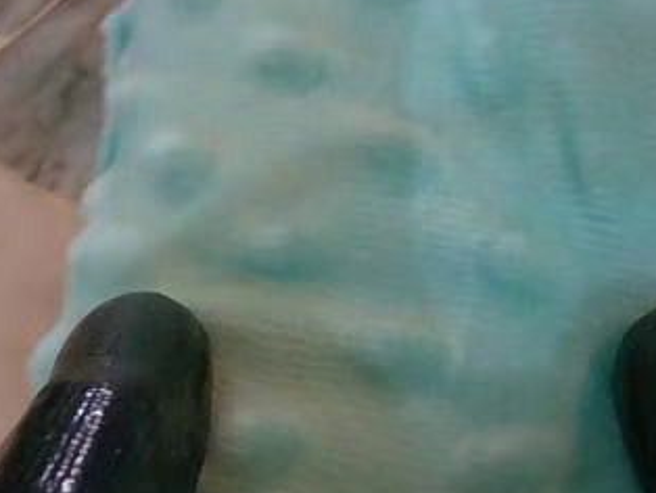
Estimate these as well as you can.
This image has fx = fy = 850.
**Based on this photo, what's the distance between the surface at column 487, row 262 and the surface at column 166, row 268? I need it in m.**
around 0.040 meters

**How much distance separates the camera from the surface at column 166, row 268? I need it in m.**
around 0.108 meters

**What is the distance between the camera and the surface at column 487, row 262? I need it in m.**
around 0.102 meters

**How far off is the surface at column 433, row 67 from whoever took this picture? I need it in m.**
around 0.113 meters

